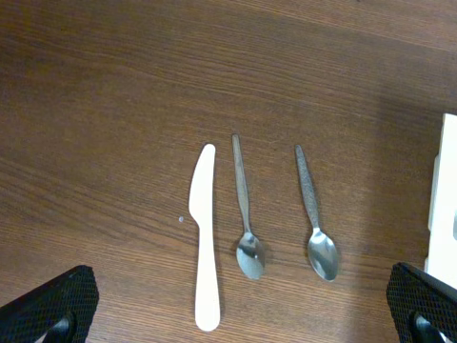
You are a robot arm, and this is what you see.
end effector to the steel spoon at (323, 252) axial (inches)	6.4
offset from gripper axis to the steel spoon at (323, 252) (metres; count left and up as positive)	-0.076, -0.128
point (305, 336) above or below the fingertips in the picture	below
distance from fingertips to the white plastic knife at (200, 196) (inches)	8.4
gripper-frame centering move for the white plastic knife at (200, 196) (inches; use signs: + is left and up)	1.7, -3.3
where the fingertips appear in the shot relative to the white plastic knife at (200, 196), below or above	below
